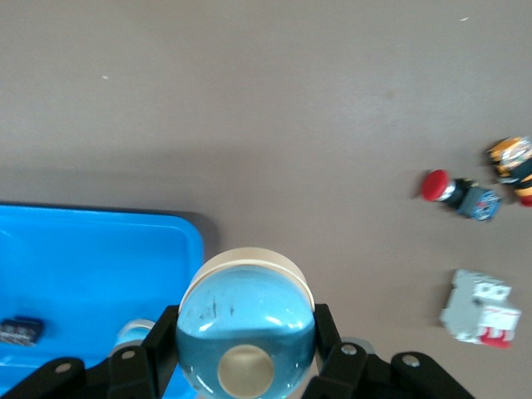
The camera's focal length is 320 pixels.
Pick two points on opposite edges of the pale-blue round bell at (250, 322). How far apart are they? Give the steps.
Physical span ≈ 5.5 cm
Edge pixels: (177, 322), (314, 322)
Span in the image = 314 - 177 = 137 px
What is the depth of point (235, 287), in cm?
12.5
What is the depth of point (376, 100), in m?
0.366
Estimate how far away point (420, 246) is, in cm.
40.1
